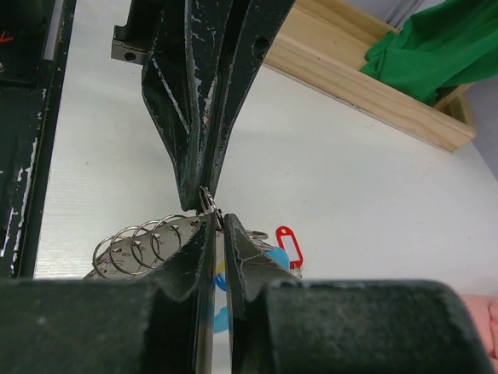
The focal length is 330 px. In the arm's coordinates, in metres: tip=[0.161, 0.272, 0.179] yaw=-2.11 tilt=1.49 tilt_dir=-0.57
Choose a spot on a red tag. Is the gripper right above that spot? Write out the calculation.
Red tag: pixel (286, 238)
Going straight down, the gripper lands at: (152, 308)
Error right in the picture ~ 0.135 m
Error up in the picture ~ 0.083 m
Picture right, in the arm's axes = (cos(yaw), sin(yaw)) = (cos(-2.11), sin(-2.11)) = (-0.513, -0.858)
Picture up, in the arm's axes = (-sin(yaw), cos(yaw)) = (0.858, -0.513)
Move = error right * picture right + error up * picture up = 0.135 * (-0.513, -0.858) + 0.083 * (0.858, -0.513) = (0.002, -0.158) m
Target = tip + move = (0.161, 0.272) + (0.002, -0.158) = (0.163, 0.114) m
Length of the move = sqrt(0.002**2 + (-0.158)**2) = 0.158 m
Lined up (within 0.02 m)? 0.158 >= 0.02, so no
